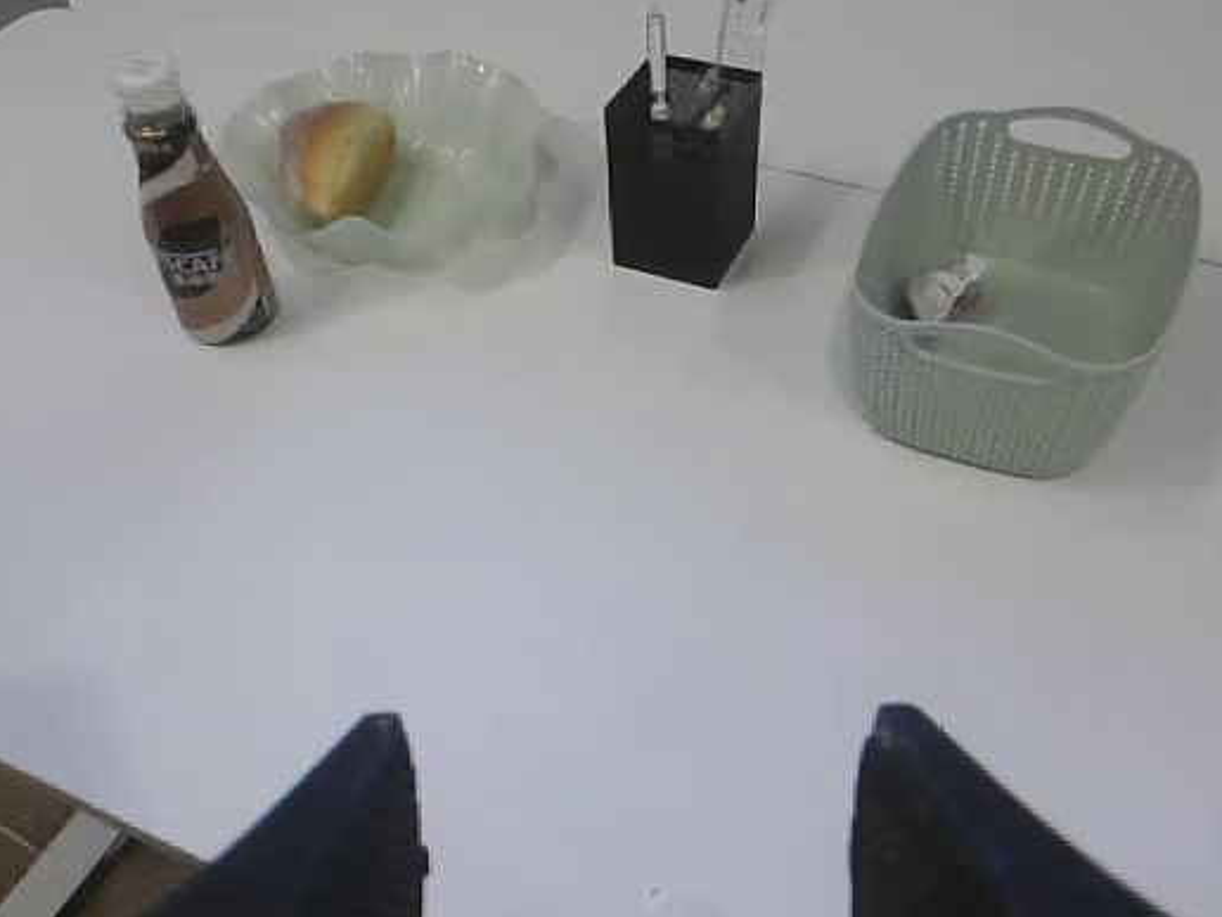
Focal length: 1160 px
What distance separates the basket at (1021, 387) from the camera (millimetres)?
546 millimetres
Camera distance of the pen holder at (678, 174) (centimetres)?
67.2 centimetres
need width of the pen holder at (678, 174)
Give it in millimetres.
94 millimetres
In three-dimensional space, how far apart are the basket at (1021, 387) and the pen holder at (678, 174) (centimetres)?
24.2 centimetres
